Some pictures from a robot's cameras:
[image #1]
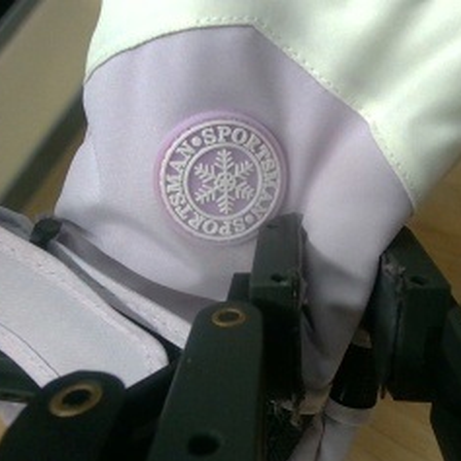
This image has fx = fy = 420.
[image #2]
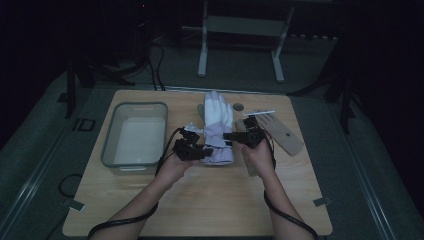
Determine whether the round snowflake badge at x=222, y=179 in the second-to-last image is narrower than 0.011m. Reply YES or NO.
NO
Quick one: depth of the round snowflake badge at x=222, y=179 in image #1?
approx. 0.083m
